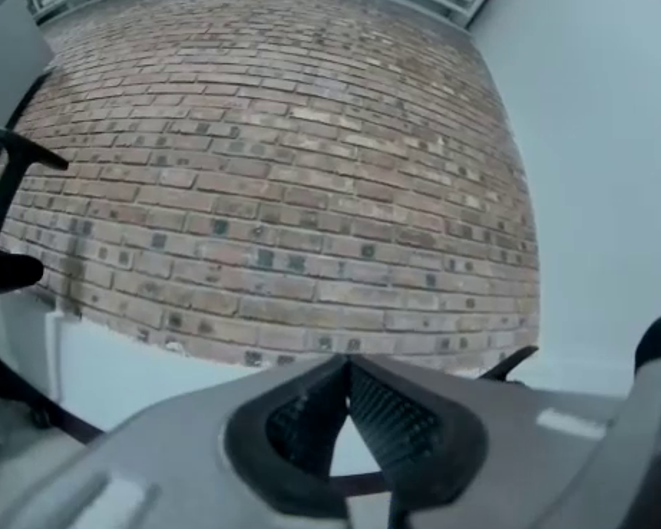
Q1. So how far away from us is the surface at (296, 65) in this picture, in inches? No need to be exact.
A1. 23 in or so.

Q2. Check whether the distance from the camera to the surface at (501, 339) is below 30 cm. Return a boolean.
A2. false

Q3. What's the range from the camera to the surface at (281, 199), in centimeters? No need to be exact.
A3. Close to 52 cm.

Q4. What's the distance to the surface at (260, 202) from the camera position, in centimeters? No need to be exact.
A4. 51 cm or so.

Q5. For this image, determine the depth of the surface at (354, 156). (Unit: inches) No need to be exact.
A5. 22 in or so.

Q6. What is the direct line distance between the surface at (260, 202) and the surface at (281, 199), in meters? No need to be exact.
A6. It comes to 0.05 m.

